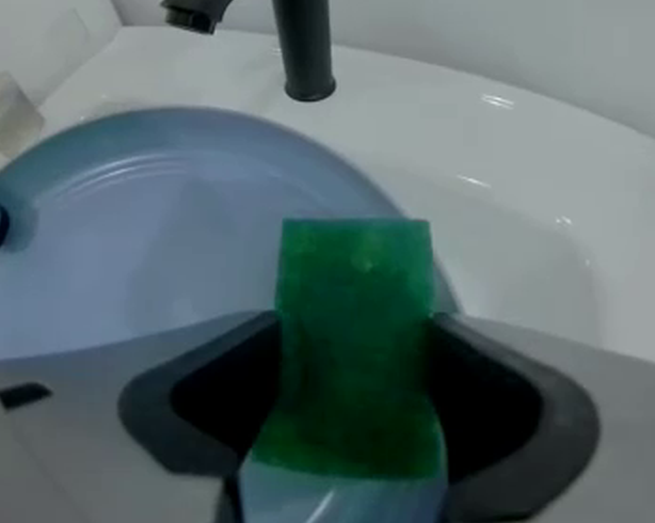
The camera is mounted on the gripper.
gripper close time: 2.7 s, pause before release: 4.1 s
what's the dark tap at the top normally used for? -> running water
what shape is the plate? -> round
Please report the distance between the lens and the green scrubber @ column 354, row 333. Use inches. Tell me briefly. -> The range from the camera to the green scrubber @ column 354, row 333 is 4.0 inches.
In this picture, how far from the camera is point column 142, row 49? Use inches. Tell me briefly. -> Point column 142, row 49 is at a depth of 10.7 inches.
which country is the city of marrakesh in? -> morocco
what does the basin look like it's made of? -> it looks like glossy ceramic.
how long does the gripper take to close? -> 2.7 s
